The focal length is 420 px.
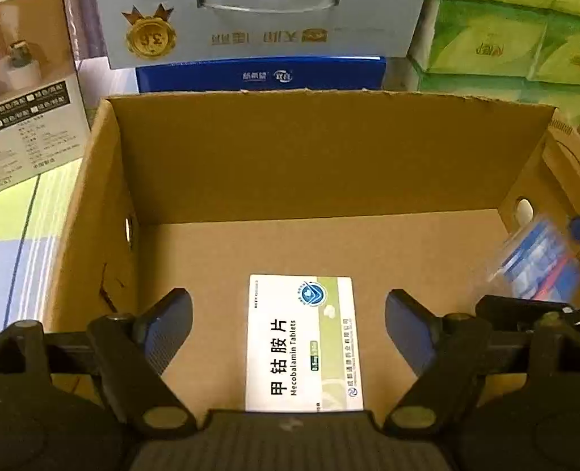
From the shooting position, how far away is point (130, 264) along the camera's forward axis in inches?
10.79

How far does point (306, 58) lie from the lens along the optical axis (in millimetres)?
342

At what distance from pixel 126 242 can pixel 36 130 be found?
0.152 meters

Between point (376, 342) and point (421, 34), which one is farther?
point (421, 34)

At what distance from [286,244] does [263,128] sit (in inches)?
4.11

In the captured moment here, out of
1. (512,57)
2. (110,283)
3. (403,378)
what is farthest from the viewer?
(512,57)

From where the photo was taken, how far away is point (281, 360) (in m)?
0.255

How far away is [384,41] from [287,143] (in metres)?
0.154

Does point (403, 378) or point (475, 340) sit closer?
point (475, 340)

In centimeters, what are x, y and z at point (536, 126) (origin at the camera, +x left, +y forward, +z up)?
(-19.5, 28.5, 8.2)

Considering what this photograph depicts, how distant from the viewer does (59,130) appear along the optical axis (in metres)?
0.331

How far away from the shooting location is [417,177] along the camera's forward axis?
0.321 metres

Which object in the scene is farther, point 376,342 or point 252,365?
point 376,342

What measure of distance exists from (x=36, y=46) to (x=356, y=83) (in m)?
0.282

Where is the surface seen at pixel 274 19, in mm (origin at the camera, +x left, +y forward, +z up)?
(12, 304, 171)

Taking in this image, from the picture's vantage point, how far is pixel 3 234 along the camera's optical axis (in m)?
0.308

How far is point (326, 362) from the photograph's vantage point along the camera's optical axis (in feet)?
0.840

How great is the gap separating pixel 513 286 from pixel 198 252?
0.225 metres

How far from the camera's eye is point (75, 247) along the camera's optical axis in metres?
0.176

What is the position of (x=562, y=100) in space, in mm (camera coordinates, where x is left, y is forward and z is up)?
(-324, 407, 152)

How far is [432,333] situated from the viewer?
10.4cm

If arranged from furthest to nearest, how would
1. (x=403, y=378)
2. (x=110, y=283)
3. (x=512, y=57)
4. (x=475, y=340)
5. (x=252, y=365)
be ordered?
(x=512, y=57) > (x=403, y=378) > (x=252, y=365) > (x=110, y=283) > (x=475, y=340)

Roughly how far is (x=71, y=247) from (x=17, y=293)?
0.544 ft
